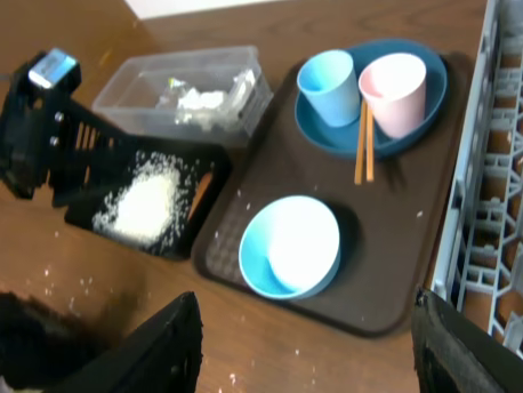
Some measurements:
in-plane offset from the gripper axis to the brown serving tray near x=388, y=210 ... 10.5 centimetres right, then 13.7 centimetres down
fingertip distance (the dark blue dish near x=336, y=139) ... 44.1 centimetres
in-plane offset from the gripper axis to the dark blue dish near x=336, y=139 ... 5.1 centimetres right, then 8.7 centimetres down
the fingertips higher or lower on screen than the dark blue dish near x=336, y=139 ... lower
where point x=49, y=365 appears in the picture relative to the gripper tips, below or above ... below
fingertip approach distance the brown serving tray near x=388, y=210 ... 31.4 centimetres
